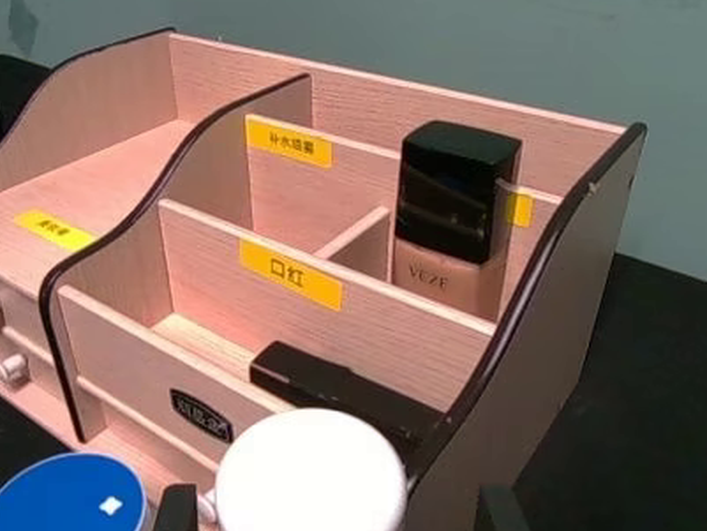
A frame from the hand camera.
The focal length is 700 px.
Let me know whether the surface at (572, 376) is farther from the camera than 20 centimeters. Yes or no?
yes

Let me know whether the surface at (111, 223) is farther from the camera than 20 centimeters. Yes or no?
yes

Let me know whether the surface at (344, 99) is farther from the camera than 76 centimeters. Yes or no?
no

